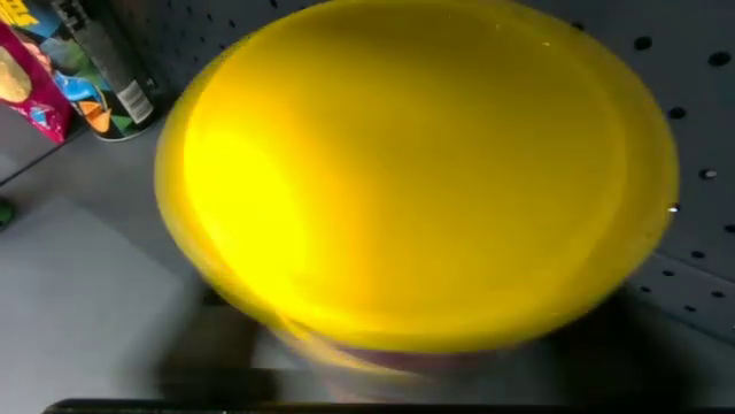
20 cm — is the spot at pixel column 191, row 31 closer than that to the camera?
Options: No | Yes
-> No
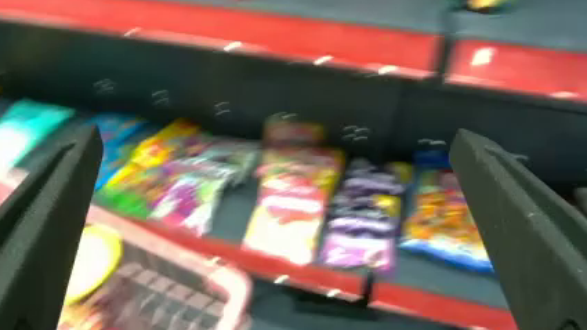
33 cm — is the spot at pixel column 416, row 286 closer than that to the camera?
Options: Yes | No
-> No
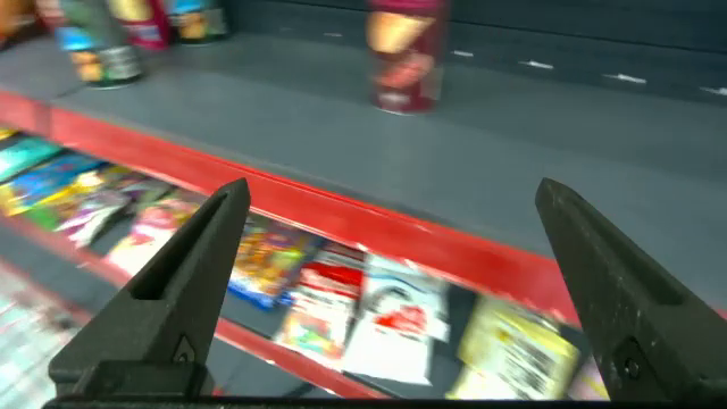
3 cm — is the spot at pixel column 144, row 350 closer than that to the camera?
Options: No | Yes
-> No
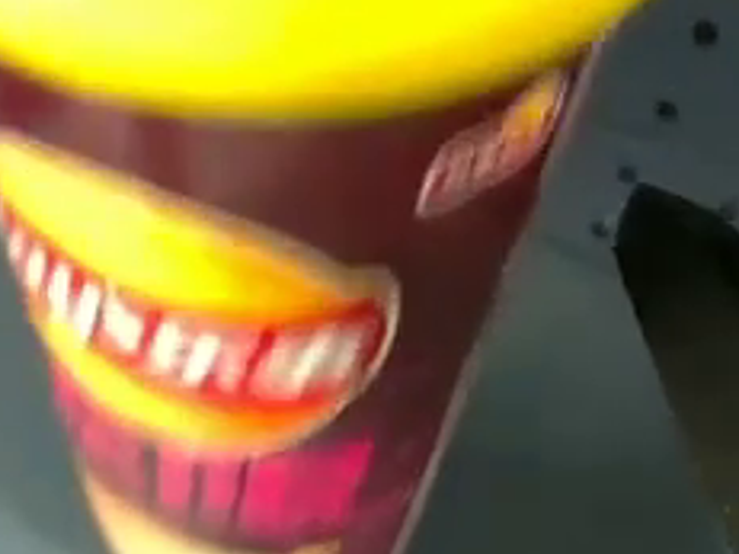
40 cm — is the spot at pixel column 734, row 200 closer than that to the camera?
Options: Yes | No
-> Yes
